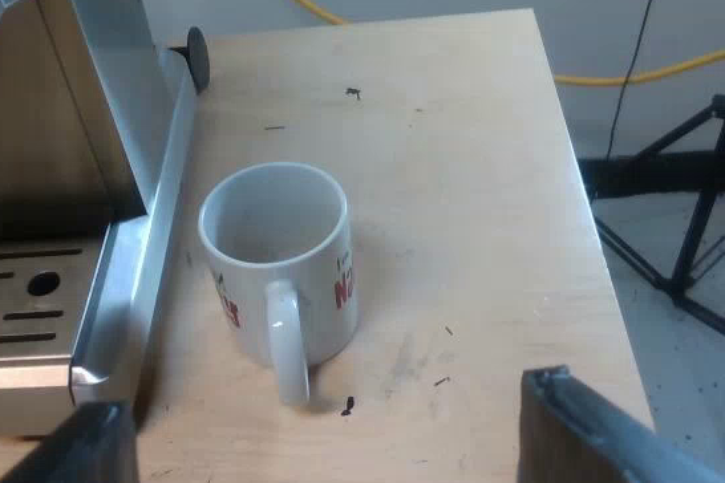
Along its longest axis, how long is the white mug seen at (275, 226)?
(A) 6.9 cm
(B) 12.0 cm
(B) 12.0 cm
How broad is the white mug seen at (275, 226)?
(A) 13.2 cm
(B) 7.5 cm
(B) 7.5 cm
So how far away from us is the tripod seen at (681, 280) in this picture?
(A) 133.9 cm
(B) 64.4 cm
(A) 133.9 cm
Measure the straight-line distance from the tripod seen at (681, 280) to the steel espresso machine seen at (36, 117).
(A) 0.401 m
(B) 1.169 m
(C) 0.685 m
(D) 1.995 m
(B) 1.169 m
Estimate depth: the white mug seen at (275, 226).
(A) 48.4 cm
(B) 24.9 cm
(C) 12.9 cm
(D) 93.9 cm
(A) 48.4 cm
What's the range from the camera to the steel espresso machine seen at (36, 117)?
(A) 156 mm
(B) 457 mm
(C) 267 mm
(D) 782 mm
(B) 457 mm
